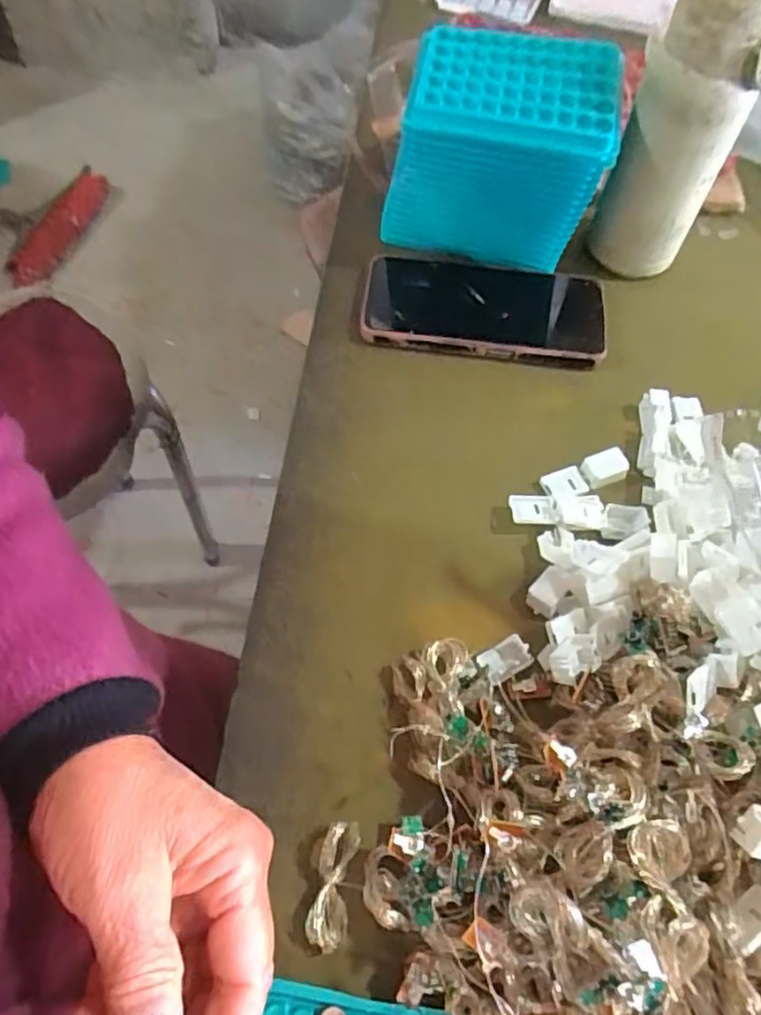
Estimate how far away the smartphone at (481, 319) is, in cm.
46.1
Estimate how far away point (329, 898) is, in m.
0.297
